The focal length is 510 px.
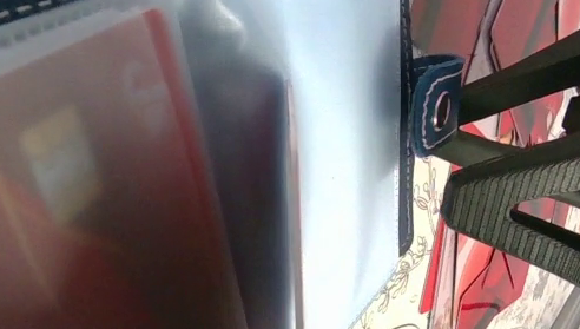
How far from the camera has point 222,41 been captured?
0.285ft

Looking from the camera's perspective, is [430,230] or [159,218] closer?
[159,218]

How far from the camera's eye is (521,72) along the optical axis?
15.4 cm

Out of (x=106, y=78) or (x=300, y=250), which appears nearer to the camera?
(x=106, y=78)

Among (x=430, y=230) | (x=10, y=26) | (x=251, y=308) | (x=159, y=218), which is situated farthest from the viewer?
(x=430, y=230)

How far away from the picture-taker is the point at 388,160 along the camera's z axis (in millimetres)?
145

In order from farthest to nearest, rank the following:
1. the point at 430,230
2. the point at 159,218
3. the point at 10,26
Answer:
the point at 430,230 → the point at 159,218 → the point at 10,26

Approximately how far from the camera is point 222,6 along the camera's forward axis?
85 millimetres

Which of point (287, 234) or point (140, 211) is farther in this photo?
point (287, 234)

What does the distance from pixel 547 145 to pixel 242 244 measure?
0.254 feet

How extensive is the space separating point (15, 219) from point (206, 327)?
47mm

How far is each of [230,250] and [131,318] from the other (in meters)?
0.024

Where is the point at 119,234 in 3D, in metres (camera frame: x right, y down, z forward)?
(-0.027, 0.011, 0.080)

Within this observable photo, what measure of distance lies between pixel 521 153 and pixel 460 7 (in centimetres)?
7.0

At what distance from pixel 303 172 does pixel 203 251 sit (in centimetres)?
2.8

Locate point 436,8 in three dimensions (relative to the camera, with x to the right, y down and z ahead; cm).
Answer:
(4.5, -4.8, 16.1)

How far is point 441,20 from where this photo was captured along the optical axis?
0.544ft

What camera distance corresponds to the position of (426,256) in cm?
20.0

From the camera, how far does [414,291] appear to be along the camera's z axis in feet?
0.651

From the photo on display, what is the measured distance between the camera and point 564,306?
565 millimetres

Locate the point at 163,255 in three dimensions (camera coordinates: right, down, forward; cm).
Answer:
(-2.2, 1.6, 8.8)

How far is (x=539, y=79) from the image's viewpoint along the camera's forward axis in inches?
6.05

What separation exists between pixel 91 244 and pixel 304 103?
0.166 feet
